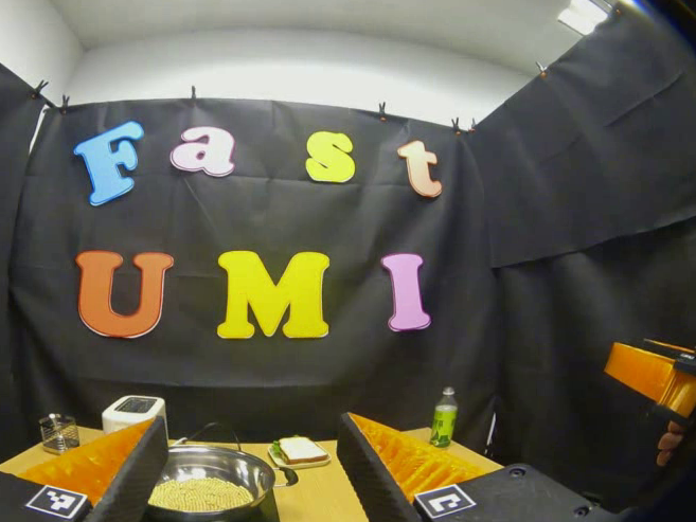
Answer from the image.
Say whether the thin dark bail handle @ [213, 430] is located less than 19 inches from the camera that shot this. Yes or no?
No.
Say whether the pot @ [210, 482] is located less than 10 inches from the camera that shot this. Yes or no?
No.
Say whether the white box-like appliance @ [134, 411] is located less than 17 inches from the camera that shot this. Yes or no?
No.
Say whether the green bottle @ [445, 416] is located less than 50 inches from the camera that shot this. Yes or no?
Yes.
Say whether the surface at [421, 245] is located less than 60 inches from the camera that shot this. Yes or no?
Yes.
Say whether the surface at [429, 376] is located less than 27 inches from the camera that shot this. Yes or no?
No.
